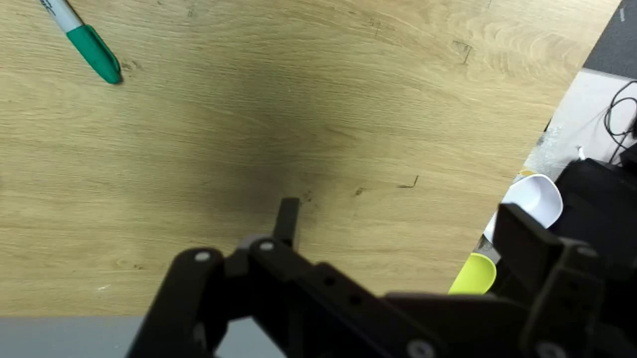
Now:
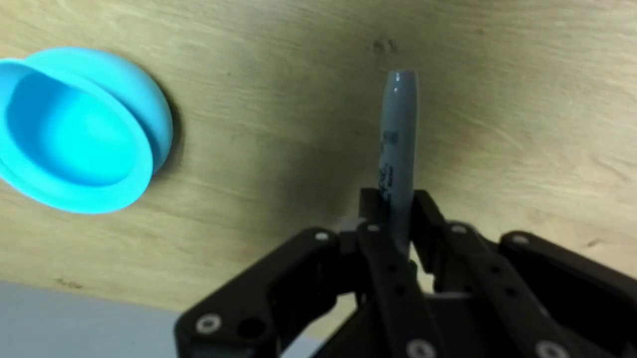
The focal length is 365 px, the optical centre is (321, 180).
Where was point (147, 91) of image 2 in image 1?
out of view
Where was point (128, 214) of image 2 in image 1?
out of view
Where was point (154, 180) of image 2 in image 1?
out of view
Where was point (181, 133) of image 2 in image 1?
out of view
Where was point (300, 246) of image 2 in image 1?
on the gripper
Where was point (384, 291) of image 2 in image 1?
on the gripper
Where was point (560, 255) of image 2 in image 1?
on the gripper
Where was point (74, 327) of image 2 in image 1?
out of view
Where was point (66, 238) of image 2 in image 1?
out of view
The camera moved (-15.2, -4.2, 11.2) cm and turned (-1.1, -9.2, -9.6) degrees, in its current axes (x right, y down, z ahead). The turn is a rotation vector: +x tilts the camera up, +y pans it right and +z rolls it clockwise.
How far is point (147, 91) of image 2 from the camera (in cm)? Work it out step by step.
Match in image 1: out of view, so can't triangulate
Depth by eye ≈ 22.6 cm
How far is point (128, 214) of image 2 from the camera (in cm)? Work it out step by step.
Match in image 1: out of view, so can't triangulate
Depth by eye ≈ 34.0 cm
